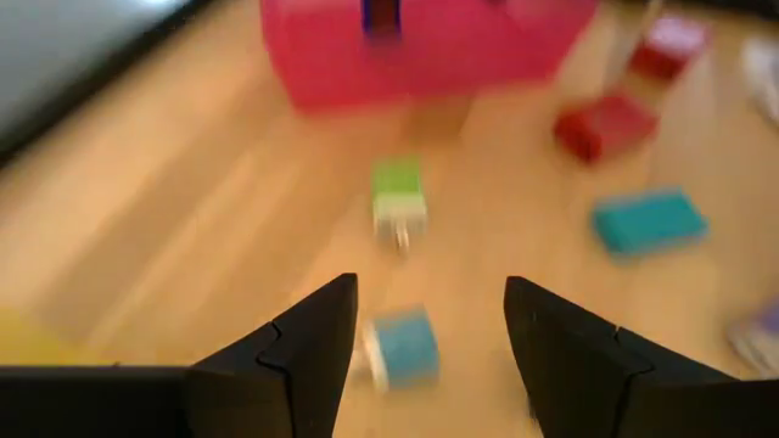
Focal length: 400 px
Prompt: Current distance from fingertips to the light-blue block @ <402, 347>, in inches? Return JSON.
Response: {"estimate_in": 3.7}

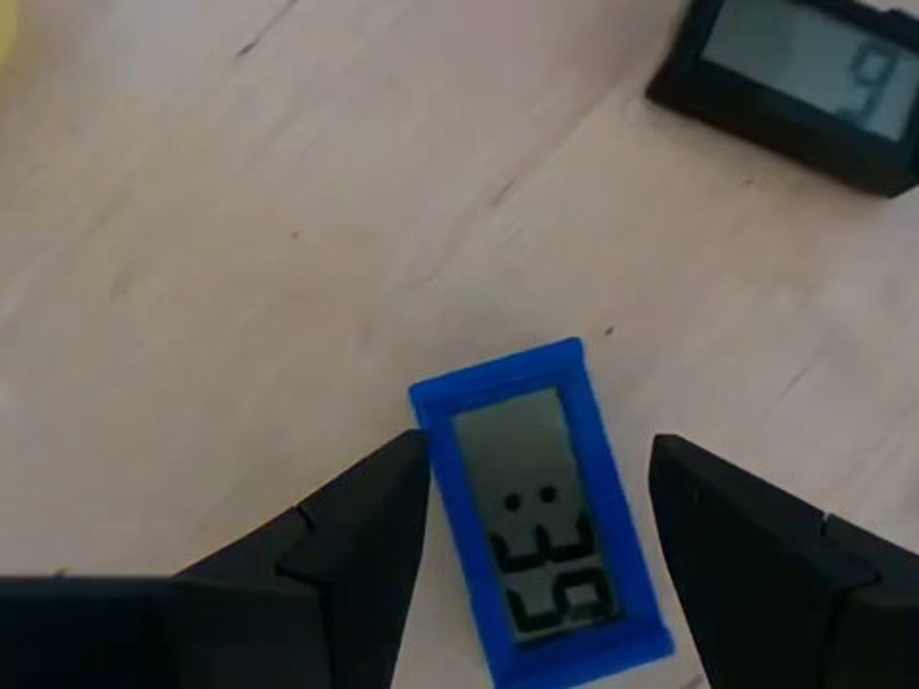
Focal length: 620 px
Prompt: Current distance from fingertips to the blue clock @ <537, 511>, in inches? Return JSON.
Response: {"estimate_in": 0.5}

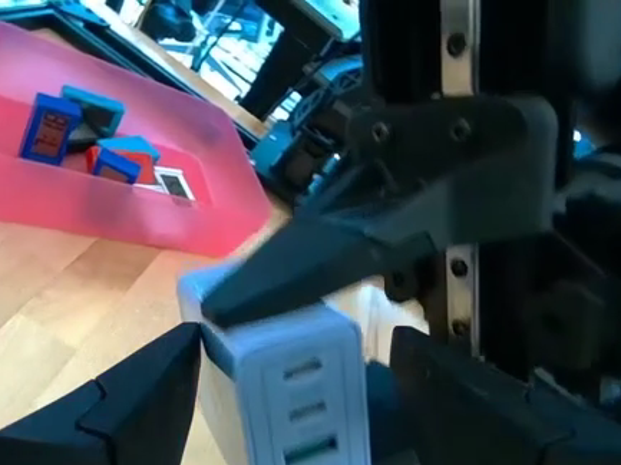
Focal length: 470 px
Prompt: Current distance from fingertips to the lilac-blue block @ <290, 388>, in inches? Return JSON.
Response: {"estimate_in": 0.8}

